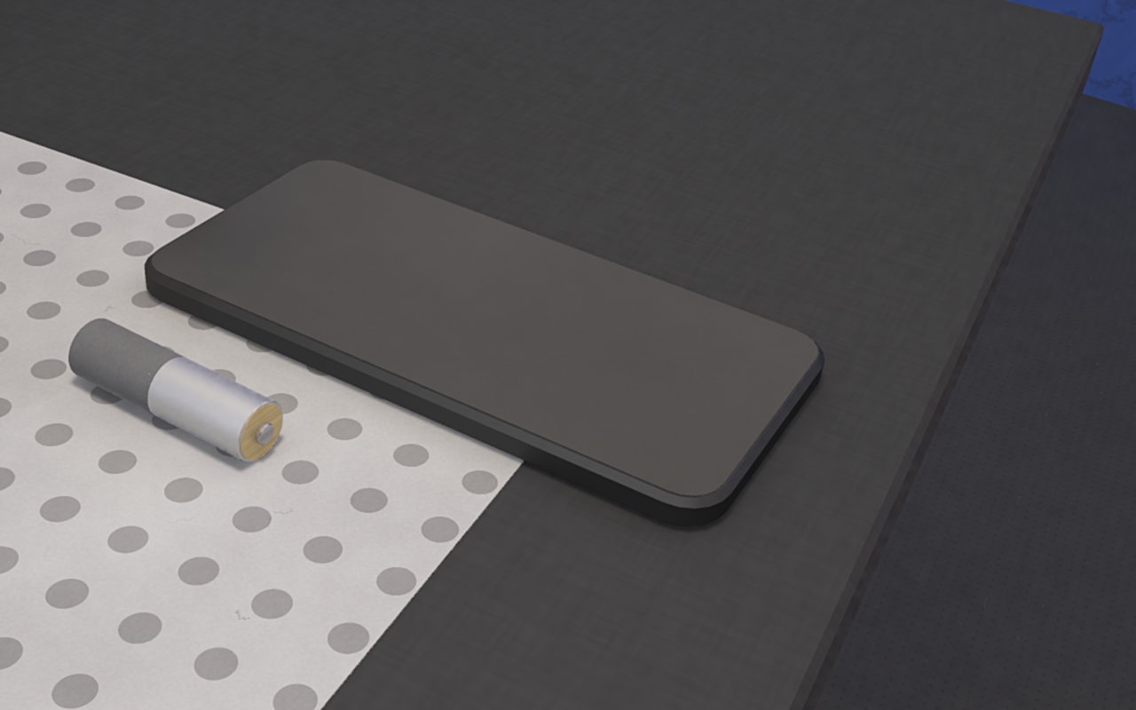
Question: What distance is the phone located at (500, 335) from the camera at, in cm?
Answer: 32.6 cm

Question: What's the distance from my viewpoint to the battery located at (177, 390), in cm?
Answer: 29.1 cm

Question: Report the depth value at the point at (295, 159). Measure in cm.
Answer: 40.4 cm

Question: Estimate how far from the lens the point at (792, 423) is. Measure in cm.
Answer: 32.2 cm

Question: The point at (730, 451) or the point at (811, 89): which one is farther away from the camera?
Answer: the point at (811, 89)

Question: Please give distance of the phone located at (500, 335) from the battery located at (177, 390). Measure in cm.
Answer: 7.6 cm

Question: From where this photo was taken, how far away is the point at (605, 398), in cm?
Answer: 30.9 cm

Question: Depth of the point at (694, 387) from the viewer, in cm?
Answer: 31.6 cm

